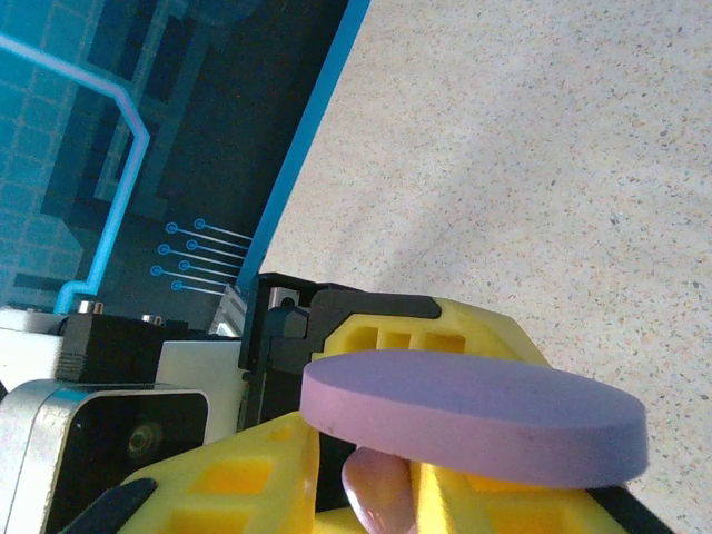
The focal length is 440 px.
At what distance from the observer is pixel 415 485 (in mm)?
88

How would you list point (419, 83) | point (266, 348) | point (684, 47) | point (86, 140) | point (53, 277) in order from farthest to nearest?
1. point (53, 277)
2. point (86, 140)
3. point (419, 83)
4. point (684, 47)
5. point (266, 348)

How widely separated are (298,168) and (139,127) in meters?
0.231

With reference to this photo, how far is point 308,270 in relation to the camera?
611 millimetres

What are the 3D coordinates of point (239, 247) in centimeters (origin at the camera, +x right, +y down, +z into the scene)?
(-20.5, -4.2, 75.9)

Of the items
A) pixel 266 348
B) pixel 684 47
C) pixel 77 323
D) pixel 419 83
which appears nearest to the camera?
pixel 77 323

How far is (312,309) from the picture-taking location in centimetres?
12.9

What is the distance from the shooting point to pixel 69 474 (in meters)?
0.083

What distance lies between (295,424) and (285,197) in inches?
25.53

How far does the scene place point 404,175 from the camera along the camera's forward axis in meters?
0.516

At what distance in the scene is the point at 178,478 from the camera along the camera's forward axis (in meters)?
0.064

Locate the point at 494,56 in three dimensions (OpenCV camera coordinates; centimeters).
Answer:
(14.5, -22.8, 45.7)

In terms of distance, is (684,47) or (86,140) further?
(86,140)

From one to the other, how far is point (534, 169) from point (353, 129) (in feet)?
0.943

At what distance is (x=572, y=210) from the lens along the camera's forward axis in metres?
0.365

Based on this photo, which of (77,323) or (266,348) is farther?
(266,348)

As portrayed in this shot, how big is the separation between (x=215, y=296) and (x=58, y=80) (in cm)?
38.4

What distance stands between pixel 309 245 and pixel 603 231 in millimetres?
383

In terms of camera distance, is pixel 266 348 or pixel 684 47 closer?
pixel 266 348

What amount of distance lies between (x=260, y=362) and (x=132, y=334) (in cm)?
4.2

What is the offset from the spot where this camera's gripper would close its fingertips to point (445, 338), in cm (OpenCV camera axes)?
(2.1, -1.7, 1.9)

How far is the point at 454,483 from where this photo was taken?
0.062 meters

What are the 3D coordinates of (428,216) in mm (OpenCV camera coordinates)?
(78, -60, 476)

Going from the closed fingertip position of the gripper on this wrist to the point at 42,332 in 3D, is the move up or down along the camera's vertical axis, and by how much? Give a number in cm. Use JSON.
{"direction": "up", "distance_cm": 1.9}

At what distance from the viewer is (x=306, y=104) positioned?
0.728m

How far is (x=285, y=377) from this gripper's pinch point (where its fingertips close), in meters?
0.050

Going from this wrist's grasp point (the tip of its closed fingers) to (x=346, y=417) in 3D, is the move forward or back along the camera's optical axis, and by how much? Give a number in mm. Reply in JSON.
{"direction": "back", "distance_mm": 26}
